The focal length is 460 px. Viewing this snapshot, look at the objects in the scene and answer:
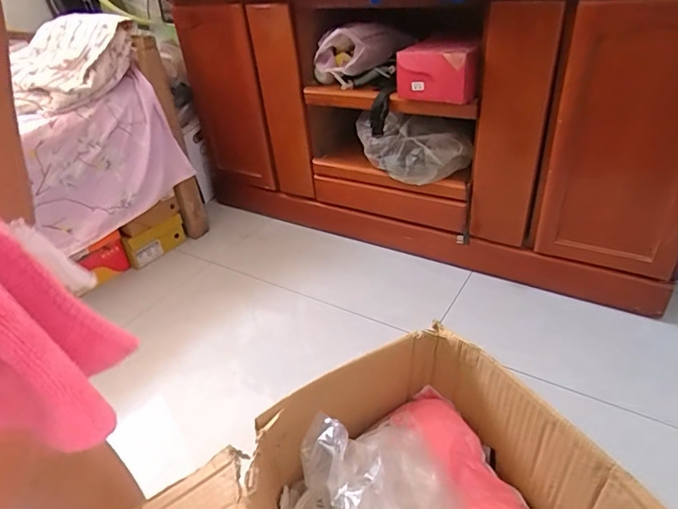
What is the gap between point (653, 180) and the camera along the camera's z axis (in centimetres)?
109.4

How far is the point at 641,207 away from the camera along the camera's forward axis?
1.12 meters

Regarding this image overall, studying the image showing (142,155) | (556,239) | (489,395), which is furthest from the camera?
(142,155)

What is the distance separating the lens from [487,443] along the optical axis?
1.824 feet

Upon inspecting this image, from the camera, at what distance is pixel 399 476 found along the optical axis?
457 mm

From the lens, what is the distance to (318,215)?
5.396ft

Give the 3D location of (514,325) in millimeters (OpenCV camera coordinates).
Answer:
(503, 203, 1318)

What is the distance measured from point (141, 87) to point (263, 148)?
42.3 centimetres

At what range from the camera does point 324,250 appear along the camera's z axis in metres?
1.66

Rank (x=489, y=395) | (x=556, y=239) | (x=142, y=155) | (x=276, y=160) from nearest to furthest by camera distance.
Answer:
(x=489, y=395)
(x=556, y=239)
(x=142, y=155)
(x=276, y=160)

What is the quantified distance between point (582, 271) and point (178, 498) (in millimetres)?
1177

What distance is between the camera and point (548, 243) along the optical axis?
1.26 m

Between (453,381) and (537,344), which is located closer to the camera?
(453,381)

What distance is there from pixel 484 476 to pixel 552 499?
0.07 metres

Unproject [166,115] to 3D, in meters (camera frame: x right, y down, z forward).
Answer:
(-0.537, -0.434, 1.434)

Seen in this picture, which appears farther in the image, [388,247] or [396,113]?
[388,247]

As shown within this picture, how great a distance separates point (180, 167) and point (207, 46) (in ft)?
1.30

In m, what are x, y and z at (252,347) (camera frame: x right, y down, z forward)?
(-0.430, 0.461, 2.293)

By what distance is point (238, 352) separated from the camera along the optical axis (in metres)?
2.31

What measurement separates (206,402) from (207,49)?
5.342ft

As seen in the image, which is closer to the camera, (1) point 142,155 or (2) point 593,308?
(2) point 593,308

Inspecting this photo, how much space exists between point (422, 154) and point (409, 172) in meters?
0.06

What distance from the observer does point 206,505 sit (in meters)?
0.40
